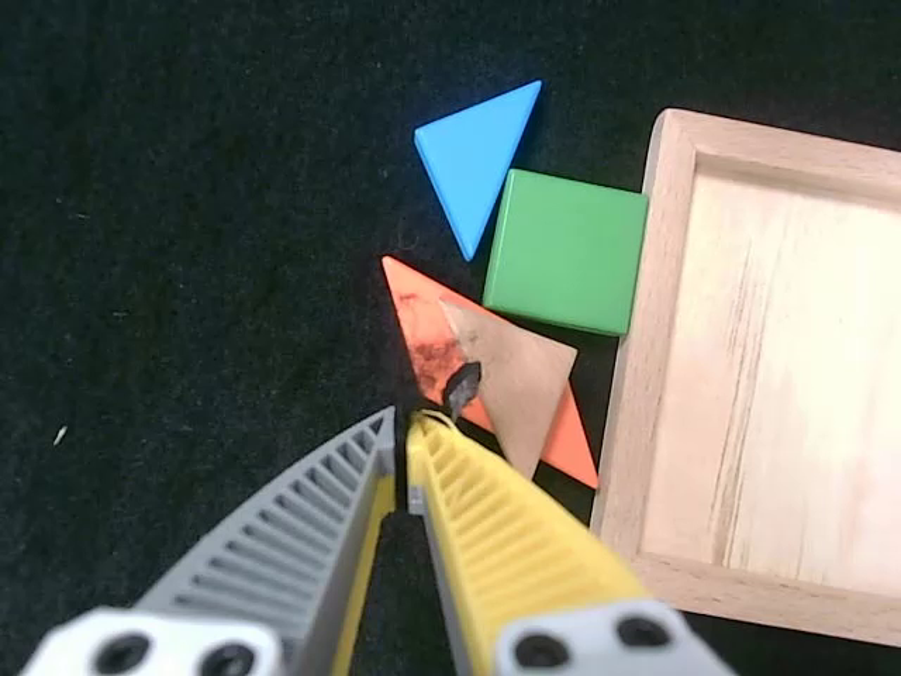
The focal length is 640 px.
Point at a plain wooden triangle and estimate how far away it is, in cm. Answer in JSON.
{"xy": [518, 379], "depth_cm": 14.3}
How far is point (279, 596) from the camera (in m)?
0.081
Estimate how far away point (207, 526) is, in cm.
15.1
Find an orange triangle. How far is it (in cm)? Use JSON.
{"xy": [420, 328], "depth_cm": 15.0}
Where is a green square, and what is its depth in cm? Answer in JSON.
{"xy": [566, 249], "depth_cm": 15.3}
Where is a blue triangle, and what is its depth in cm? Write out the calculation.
Pixel: (479, 157)
Edges: (414, 135), (507, 171)
Apparent size = √((507 − 414)² + (171 − 135)²) = 100 px
Actual size ≈ 2.4 cm
Depth = focal length × actual size ÷ apparent size = 640 × 2.4 ÷ 100 = 15.4 cm
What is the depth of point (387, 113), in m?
0.160
